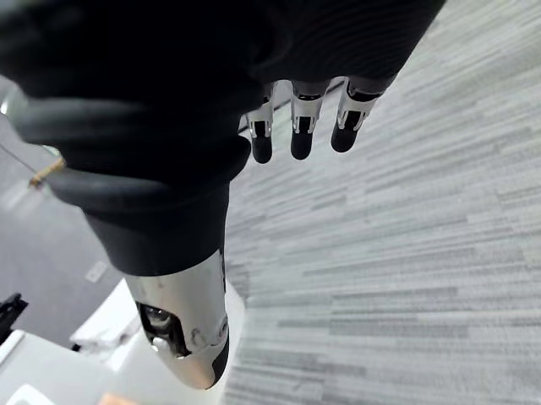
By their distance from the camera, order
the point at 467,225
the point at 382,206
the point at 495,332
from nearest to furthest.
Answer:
the point at 495,332, the point at 467,225, the point at 382,206

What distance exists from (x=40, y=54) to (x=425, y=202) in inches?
40.67

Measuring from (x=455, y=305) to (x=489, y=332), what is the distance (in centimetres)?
8.5

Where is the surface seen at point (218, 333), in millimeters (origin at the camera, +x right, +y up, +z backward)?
(-19, -52, -110)

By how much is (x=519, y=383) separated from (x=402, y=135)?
3.386 ft

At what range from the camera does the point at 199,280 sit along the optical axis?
0.237 ft

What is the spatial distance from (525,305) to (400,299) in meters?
0.260

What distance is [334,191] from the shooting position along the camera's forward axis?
125.7 centimetres

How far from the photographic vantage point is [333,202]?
1.203 metres

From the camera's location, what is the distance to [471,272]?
65.7cm

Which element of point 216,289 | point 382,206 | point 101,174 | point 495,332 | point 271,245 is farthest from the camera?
point 271,245

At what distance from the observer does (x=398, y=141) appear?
3.952 ft

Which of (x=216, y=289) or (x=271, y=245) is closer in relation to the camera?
(x=216, y=289)

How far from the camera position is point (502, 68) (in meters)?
1.071

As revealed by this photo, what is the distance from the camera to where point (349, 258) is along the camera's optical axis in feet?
3.021

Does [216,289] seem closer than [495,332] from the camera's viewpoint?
Yes

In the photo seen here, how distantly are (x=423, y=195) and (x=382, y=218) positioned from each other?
0.519 feet

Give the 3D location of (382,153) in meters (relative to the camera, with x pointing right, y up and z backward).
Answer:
(0.568, 0.283, -1.216)

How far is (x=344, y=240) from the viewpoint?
3.276 ft

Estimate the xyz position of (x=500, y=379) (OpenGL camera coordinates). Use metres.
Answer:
(0.470, -0.329, -0.491)

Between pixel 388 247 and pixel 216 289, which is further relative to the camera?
pixel 388 247

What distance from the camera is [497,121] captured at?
35.98 inches

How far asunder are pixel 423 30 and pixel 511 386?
0.710 metres
